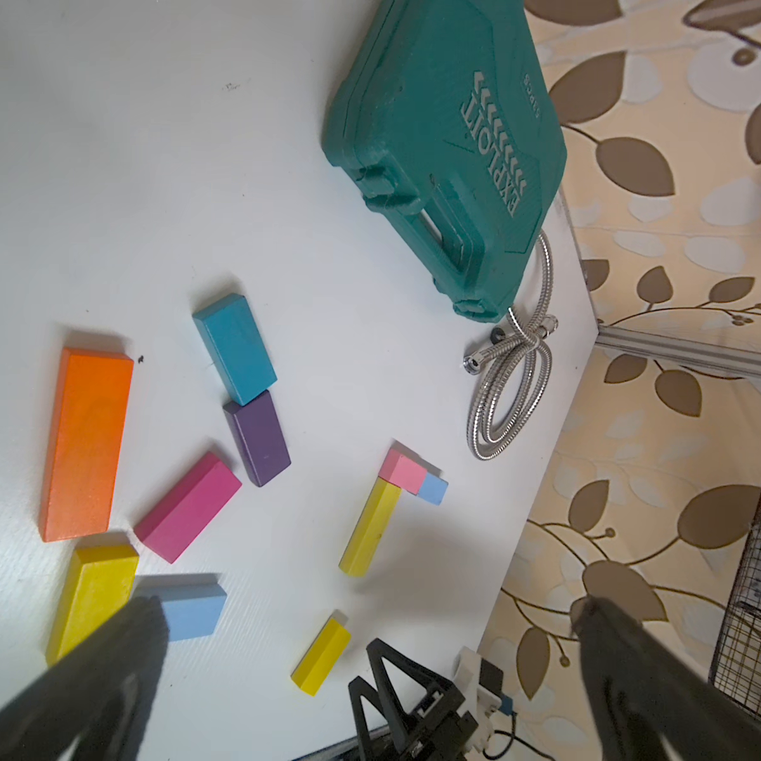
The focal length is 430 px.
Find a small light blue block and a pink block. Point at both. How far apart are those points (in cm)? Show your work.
Small light blue block: at (227, 328), depth ~ 25.2 cm
Pink block: at (168, 529), depth ~ 25.4 cm
Offset in the image plane ~ 11.8 cm
Depth offset = 25.4 - 25.2 = 0.2 cm
Total distance = sqrt(offset in the image plane**2 + depth offset**2) = sqrt(11.8**2 + 0.2**2) = 11.8 cm
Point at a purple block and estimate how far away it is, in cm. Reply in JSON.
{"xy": [253, 418], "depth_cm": 28.2}
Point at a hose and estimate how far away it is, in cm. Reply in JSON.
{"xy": [519, 344], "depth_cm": 52.0}
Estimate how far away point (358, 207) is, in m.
0.320
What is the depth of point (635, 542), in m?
0.754
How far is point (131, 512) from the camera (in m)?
0.249
